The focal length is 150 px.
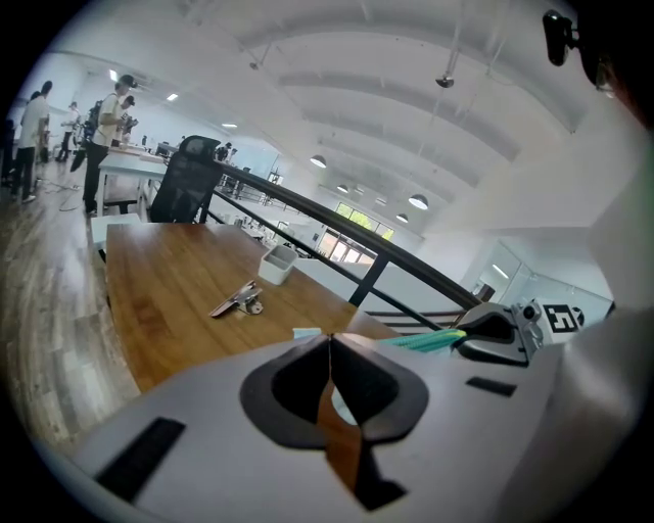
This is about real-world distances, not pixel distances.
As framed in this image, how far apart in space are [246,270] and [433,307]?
7.903 feet

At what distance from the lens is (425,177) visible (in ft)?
12.589

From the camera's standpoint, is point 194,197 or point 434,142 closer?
point 194,197

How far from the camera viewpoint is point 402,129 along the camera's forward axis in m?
2.756

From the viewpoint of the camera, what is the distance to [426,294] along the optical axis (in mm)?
1918

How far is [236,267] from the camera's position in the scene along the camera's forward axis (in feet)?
1.497

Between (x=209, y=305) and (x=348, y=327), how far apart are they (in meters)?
0.386

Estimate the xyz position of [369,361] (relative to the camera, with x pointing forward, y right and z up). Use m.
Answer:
(0.069, 0.022, -0.053)

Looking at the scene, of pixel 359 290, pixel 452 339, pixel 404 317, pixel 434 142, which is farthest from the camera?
pixel 434 142

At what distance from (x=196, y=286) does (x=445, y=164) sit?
4893 millimetres

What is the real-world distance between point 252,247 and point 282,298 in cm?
32.5

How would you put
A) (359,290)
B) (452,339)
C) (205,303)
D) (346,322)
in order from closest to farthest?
1. (452,339)
2. (205,303)
3. (346,322)
4. (359,290)

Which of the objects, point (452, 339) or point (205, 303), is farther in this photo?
point (205, 303)

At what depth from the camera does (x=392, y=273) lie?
203.9 cm

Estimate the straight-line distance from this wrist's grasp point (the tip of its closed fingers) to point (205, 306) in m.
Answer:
0.322

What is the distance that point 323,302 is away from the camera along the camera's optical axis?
51.8 centimetres

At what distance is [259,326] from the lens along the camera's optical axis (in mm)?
311

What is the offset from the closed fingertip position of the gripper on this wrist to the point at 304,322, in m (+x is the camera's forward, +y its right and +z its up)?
(0.282, -0.069, -0.118)

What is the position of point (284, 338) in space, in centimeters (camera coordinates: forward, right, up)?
(31.4, -9.4, -17.9)

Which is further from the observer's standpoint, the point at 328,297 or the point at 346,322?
the point at 328,297

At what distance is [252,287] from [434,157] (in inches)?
184.59

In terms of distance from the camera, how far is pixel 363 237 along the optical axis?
669mm

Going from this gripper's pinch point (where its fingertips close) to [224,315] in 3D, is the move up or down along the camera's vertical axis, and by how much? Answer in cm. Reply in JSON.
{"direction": "down", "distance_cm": 7.0}

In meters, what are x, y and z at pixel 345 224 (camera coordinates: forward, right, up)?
(0.689, 0.088, 0.158)

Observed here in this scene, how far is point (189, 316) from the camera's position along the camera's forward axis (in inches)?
9.23

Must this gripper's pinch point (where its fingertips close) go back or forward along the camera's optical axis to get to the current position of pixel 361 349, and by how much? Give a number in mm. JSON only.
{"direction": "back", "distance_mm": 34}

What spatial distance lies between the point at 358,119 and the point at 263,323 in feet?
15.760
